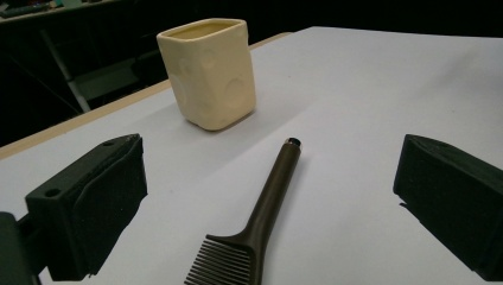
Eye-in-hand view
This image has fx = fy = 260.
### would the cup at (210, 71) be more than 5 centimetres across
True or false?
True.

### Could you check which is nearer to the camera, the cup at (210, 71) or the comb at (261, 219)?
I'd say the comb.

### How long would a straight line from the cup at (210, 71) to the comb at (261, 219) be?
The distance is about 15.7 centimetres.

